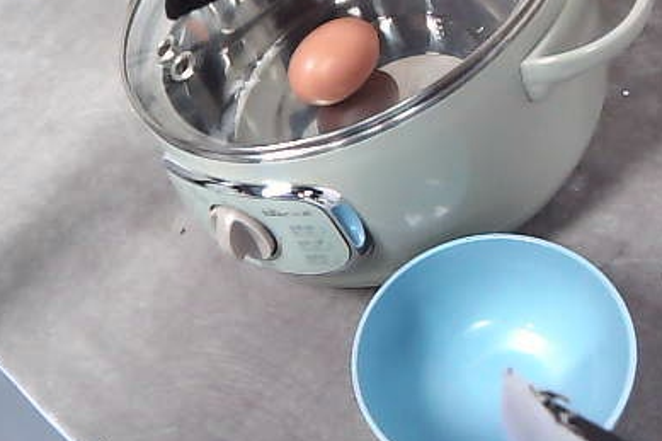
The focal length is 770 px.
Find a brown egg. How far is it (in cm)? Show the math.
Pixel: (334, 58)
Endpoints: (298, 97), (371, 24)
Apparent size = sqrt((371 - 298)^2 + (97 - 24)^2) = 103 px
Real size ≈ 5.9 cm
Depth = focal length * real size / apparent size = 770 * 5.9 / 103 = 44.1 cm
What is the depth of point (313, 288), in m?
0.462
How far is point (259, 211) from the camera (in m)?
0.369
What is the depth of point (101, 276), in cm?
54.8
